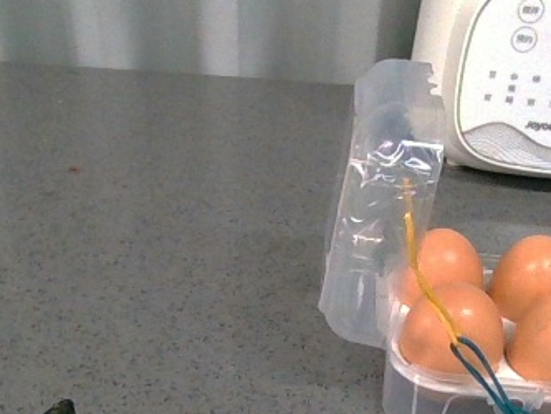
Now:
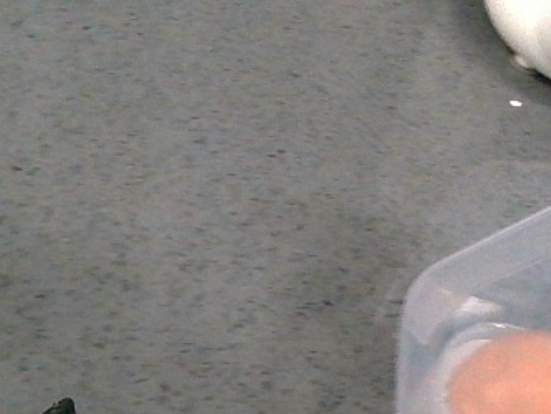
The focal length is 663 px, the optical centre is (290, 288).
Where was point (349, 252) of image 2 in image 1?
hidden
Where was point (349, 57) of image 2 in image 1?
[328, 174]
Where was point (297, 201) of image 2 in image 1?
[298, 240]
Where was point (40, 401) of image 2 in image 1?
[150, 333]
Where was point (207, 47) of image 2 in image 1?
[233, 180]
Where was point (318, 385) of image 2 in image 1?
[320, 316]
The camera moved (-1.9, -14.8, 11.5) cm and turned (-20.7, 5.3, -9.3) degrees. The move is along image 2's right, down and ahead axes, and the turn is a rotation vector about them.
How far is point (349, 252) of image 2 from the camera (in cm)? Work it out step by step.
Match in image 1: hidden, so can't triangulate
Estimated depth ≈ 27.3 cm
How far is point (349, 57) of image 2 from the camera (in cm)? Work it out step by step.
Match in image 1: (328, 174)
Lens distortion: small
Without the rotation = (328, 174) rotated by (20.7, -5.3, 9.3) degrees = (309, -96)
Parallax in y = -96 - 57 = -153 px
Pixels from centre = -96 - 288 = -384 px
Depth = (focal length * move down - pixels from centre * move ahead) / parallax = (663 * (-14.8) - (-384) * 11.5) / (-153) = (-9812.4 - (-4416)) / (-153) = -5396.4 / (-153) = 35.3 cm
